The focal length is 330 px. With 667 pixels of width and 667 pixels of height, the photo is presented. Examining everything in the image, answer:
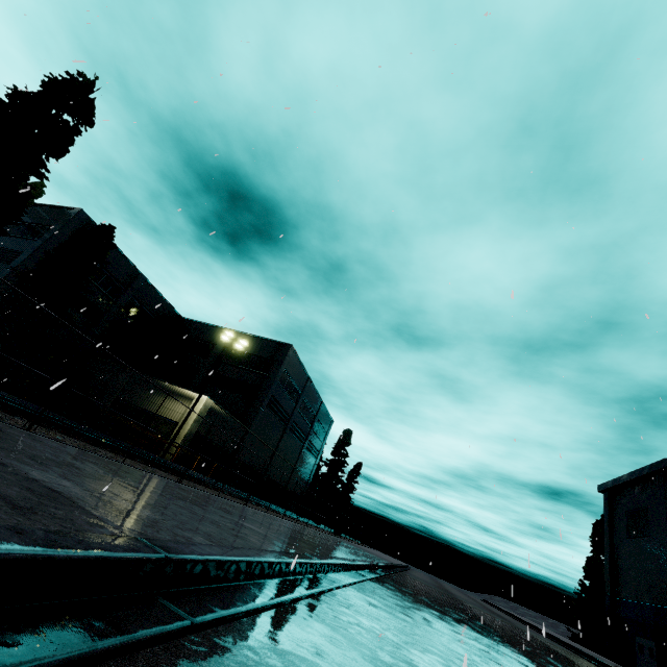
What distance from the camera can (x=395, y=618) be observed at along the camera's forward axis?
18.7ft

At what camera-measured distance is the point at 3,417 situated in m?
6.64

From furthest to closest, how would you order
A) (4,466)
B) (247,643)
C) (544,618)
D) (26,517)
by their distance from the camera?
(544,618), (4,466), (247,643), (26,517)

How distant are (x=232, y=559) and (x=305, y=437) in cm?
4564

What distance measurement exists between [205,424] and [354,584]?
2172 cm

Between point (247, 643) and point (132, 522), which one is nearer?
point (247, 643)

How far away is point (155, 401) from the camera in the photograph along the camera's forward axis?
26.5 m

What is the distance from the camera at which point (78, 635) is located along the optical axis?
59.1 inches

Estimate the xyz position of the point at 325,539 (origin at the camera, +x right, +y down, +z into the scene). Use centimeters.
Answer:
(-38, 988, 1600)

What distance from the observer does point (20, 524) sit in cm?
183

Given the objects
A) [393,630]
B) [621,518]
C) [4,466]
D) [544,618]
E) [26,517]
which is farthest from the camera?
[544,618]

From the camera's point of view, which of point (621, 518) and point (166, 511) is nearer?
point (166, 511)

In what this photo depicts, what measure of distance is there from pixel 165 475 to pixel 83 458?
5.39m

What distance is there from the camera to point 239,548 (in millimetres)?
3803

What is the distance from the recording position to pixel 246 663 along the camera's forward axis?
81.6 inches

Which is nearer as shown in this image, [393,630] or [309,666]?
[309,666]

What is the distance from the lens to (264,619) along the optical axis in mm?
2941

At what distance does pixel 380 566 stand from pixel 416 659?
45.0ft

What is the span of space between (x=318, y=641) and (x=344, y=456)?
7313 cm

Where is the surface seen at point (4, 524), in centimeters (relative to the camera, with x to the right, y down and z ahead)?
(-165, 96, 168)

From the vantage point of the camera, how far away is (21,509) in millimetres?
2076

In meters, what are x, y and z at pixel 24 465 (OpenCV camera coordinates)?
(-3.05, 1.30, 3.29)

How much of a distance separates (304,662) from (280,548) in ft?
11.3
